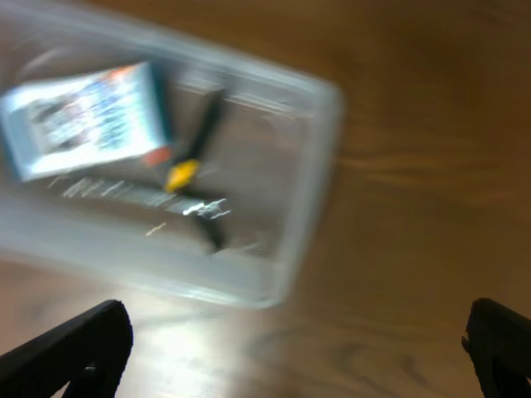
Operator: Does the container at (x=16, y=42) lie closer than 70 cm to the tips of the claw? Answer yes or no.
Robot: Yes
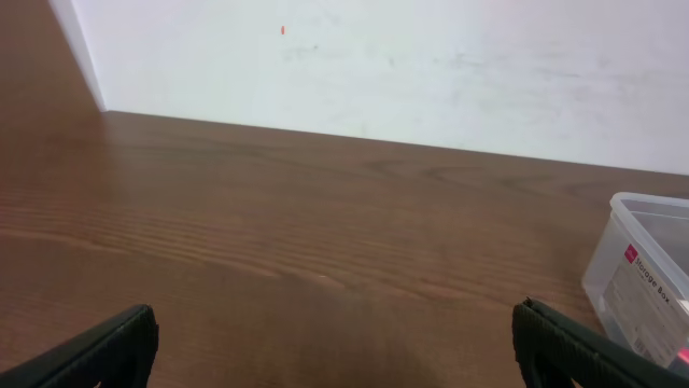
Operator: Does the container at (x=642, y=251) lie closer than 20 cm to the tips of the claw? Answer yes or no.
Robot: No
